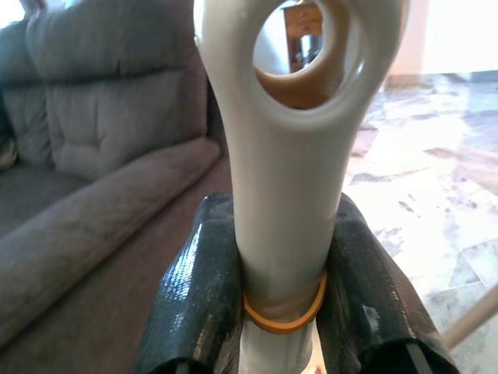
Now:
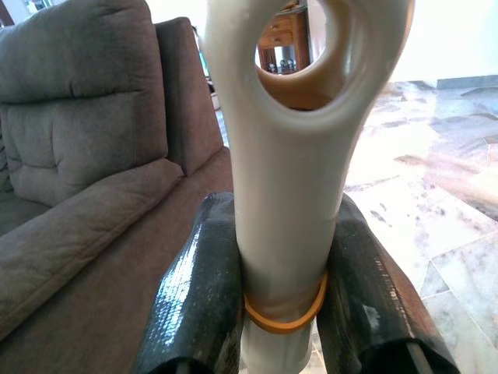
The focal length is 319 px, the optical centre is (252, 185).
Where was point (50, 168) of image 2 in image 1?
[93, 144]
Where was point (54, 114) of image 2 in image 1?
[100, 92]
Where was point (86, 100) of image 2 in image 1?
[132, 79]
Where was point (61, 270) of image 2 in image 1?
[114, 235]
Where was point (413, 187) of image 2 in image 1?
[443, 179]
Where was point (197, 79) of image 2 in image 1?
hidden
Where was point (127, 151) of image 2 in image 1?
[169, 129]
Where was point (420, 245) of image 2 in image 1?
[450, 237]
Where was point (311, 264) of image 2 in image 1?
on the gripper
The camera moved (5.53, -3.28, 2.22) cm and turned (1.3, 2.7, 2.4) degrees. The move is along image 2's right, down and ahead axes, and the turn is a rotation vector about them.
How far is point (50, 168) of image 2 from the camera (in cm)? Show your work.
In image 1: (93, 144)
Lens distortion: small
With the camera's turn undone = (93, 144) rotated by (-1.3, -2.7, -2.4) degrees = (73, 158)
Parallax in x = 73 - 50 = 23 px
Pixels from centre = 73 - 252 = -179 px
Depth = (focal length · move right - pixels from centre · move ahead) / parallax = (319 · 5.53 - (-179) · 2.22) / 23 = (1764.07 - (-397.38)) / 23 = 2161.45 / 23 = 94.0 cm
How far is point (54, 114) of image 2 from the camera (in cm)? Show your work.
In image 1: (100, 92)
Lens distortion: small
With the camera's turn undone = (100, 92) rotated by (-1.3, -2.7, -2.4) degrees = (78, 105)
Parallax in x = 78 - 54 = 24 px
Pixels from centre = 78 - 252 = -174 px
Depth = (focal length · move right - pixels from centre · move ahead) / parallax = (319 · 5.53 - (-174) · 2.22) / 24 = (1764.07 - (-386.28)) / 24 = 2150.35 / 24 = 89.6 cm
